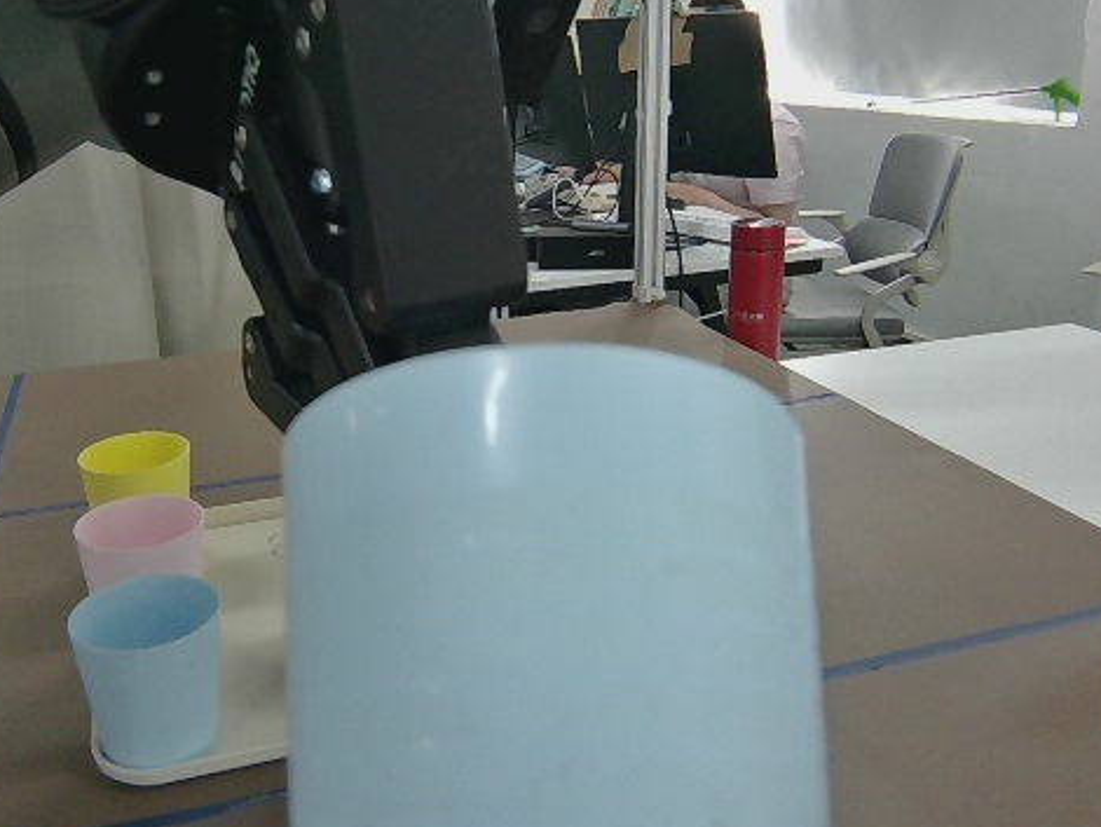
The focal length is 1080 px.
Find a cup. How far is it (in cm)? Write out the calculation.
Position in the image: (120, 659)
Edge pixels: (144, 577), (144, 767)
Size in pixels = 767 - 577 = 190 px
True size ≈ 9.6 cm
Distance = focal length · true size / size in pixels = 1080 · 9.6 / 190 = 54.6 cm
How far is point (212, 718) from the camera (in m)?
0.566
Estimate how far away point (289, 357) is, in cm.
28.0
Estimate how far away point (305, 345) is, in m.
0.267
